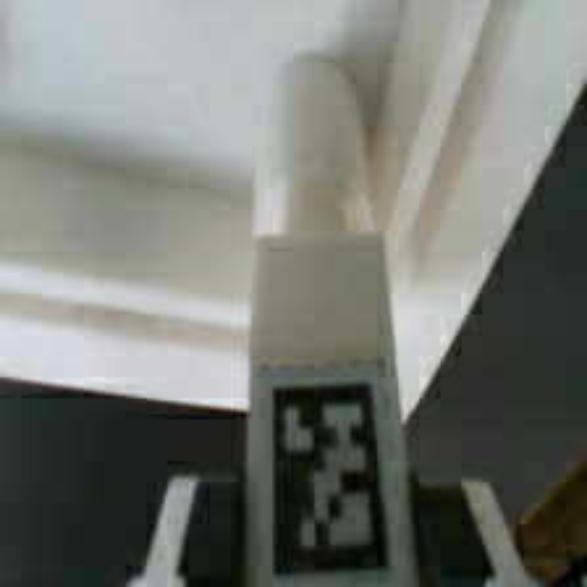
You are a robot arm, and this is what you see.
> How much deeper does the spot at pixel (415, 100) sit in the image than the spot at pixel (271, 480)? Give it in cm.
3 cm
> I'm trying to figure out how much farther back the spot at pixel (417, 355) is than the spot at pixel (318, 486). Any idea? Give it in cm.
7 cm
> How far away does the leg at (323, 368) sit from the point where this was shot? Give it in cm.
8 cm
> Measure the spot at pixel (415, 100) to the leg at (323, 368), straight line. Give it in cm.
5 cm
